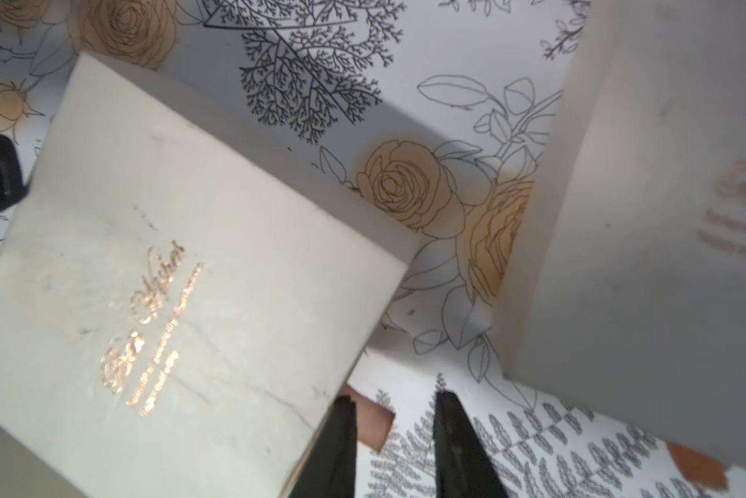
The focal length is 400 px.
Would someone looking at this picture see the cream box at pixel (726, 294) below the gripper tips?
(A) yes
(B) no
(B) no
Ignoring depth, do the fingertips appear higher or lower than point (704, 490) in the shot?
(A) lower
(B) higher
(B) higher
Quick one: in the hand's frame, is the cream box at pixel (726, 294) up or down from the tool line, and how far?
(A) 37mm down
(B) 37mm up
(B) 37mm up
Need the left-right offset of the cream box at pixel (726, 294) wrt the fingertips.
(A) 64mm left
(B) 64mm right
(B) 64mm right
